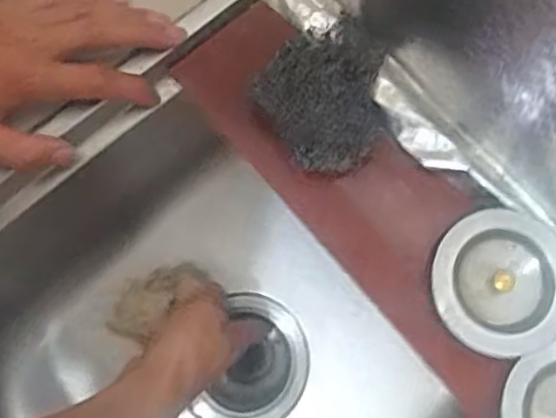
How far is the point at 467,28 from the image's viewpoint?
1.392ft

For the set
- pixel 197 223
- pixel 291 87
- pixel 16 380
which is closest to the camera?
pixel 291 87

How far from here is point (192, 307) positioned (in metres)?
0.53

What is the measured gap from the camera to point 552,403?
16.47 inches

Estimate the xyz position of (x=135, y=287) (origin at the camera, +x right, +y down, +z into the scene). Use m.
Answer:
(-0.109, 0.058, 0.548)

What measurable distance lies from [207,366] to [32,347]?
0.447 feet

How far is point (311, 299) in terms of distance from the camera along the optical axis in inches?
25.79

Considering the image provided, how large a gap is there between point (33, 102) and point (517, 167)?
312mm

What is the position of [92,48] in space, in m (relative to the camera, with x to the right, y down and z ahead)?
(-0.119, -0.104, 0.430)

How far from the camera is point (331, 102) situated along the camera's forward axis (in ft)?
1.37

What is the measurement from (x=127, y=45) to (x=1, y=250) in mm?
352

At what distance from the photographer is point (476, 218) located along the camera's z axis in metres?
0.42

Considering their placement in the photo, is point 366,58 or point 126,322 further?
point 126,322

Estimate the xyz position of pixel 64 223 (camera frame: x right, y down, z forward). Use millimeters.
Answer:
(-206, 11, 682)

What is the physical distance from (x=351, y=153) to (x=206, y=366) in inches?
8.53

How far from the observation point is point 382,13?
44.0 cm

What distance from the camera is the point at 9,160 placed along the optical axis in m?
0.42

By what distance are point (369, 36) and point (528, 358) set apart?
0.738 ft

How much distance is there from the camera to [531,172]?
1.407ft

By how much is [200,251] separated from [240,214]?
0.173 feet

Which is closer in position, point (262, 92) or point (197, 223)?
point (262, 92)

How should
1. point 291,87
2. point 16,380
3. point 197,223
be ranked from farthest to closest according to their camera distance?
1. point 197,223
2. point 16,380
3. point 291,87

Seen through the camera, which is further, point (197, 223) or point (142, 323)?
point (197, 223)
